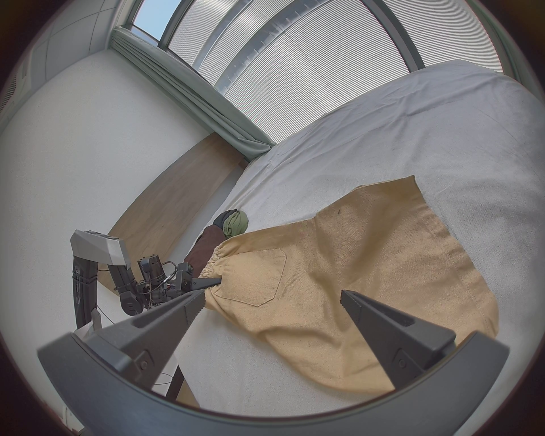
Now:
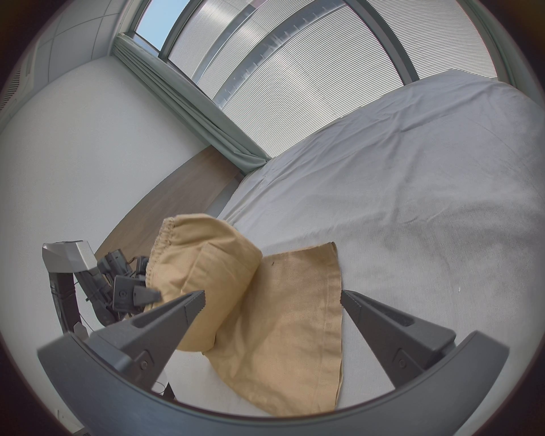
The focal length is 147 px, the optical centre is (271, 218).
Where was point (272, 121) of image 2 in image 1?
[276, 107]
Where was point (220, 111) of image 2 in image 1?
[223, 98]
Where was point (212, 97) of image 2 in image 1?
[213, 84]
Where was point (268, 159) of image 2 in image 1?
[273, 145]
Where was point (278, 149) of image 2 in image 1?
[282, 135]
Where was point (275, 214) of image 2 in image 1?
[283, 196]
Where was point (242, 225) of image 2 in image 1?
[249, 208]
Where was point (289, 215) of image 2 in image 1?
[297, 196]
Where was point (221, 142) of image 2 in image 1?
[224, 129]
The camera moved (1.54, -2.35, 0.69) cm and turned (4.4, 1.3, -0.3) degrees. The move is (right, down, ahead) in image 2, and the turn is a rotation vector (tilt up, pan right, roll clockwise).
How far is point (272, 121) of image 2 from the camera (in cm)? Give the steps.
In image 1: (276, 107)
Lens distortion: too large to triangulate
Estimated depth ≈ 107.1 cm
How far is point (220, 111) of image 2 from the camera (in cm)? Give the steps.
In image 1: (223, 98)
Lens distortion: too large to triangulate
Estimated depth ≈ 102.4 cm
